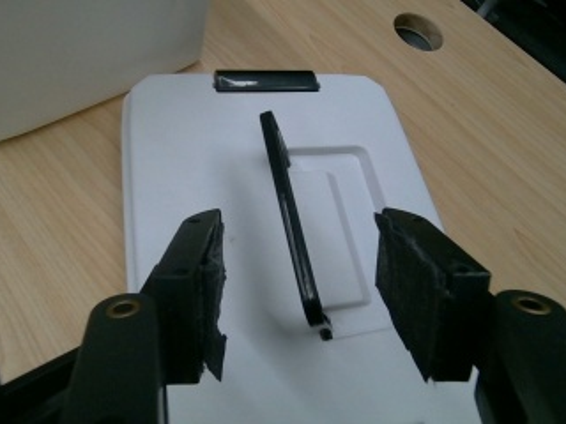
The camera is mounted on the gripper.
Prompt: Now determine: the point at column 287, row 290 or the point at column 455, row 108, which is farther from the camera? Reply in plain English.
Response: In terms of distance to the camera, between the point at column 287, row 290 and the point at column 455, row 108 the larger belongs to the point at column 455, row 108.

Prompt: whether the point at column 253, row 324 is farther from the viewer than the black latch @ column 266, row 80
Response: no

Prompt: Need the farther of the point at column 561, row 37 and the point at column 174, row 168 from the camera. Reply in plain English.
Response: Of the point at column 561, row 37 and the point at column 174, row 168, the camera is farther from the point at column 561, row 37.

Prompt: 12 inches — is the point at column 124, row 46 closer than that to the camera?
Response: yes

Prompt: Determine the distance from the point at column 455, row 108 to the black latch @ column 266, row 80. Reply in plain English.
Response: The actual distance between the point at column 455, row 108 and the black latch @ column 266, row 80 is close to 6.7 inches.

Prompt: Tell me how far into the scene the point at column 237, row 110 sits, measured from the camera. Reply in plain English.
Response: In this image, the depth of the point at column 237, row 110 is roughly 9.4 inches.

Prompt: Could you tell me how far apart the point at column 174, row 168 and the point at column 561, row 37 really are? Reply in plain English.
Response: From the point at column 174, row 168 to the point at column 561, row 37 it is 74.7 inches.

